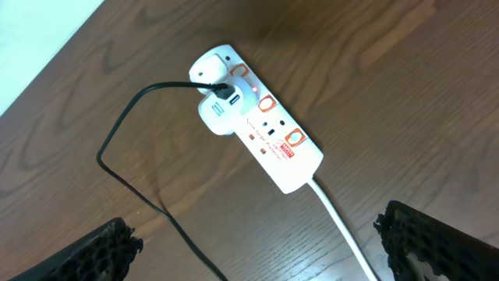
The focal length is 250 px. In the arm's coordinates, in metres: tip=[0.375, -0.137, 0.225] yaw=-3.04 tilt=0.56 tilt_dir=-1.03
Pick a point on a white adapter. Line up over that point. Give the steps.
White adapter: pixel (219, 113)
Going straight down, the gripper lands at: (294, 182)
Offset right in the image ~ -0.080 m
Offset up in the image ~ 0.079 m
Image right, in the arm's axes = (cos(yaw), sin(yaw)) = (cos(-3.04), sin(-3.04)) = (-0.995, -0.101)
Image up, in the arm's axes = (-sin(yaw), cos(yaw)) = (0.101, -0.995)
Move = offset right * image right + offset up * image up = -0.080 * (-0.995, -0.101) + 0.079 * (0.101, -0.995) = (0.088, -0.071) m
New position = tip + move = (0.375, -0.137) + (0.088, -0.071) = (0.463, -0.208) m
Distance to move = sqrt(0.088**2 + (-0.071)**2) = 0.113 m
Lined up to begin with (within 0.02 m)? 0.113 >= 0.02, so no
